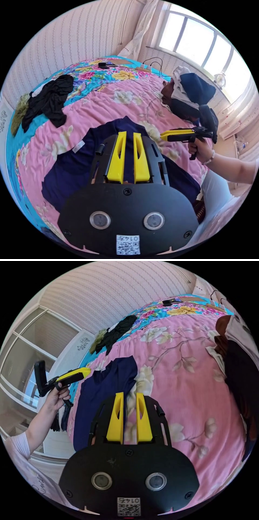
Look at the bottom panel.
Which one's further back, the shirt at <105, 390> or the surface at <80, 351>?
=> The surface at <80, 351>
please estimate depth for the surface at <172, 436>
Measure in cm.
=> 12.5 cm
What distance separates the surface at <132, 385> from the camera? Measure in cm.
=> 25.4 cm
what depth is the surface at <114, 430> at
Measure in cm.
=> 6.5 cm
